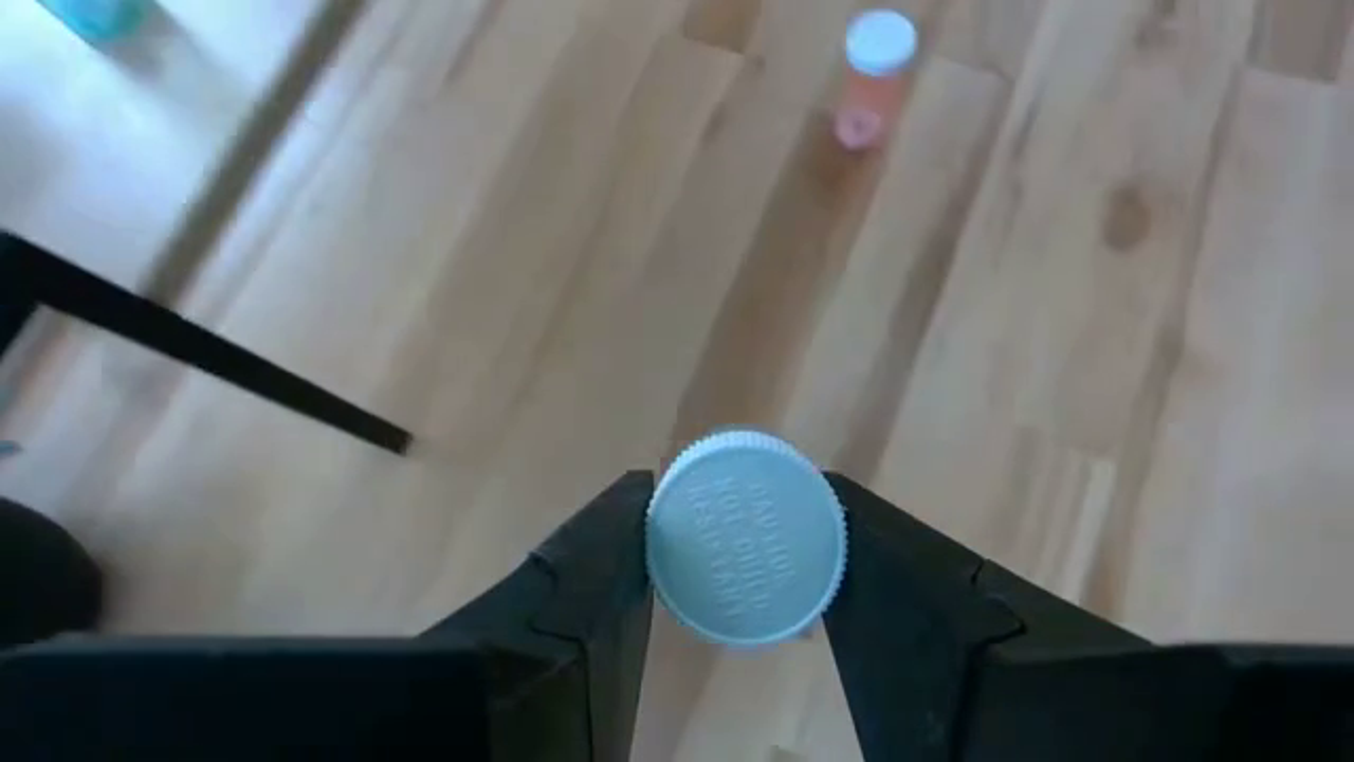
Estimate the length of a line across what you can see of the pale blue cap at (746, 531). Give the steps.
Real size ≈ 2.7 cm
Edge pixels: (746, 430), (746, 644)
Apparent size = 644 - 430 = 214 px
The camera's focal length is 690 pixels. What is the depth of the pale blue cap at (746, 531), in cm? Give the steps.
Depth = focal length * real size / apparent size = 690 * 2.7 / 214 = 8.7 cm
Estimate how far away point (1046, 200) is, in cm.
30.8
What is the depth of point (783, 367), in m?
0.30
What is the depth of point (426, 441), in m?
0.30
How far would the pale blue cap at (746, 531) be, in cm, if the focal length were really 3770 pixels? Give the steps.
Depth = focal length * real size / apparent size = 3770 * 2.7 / 214 = 47.6 cm
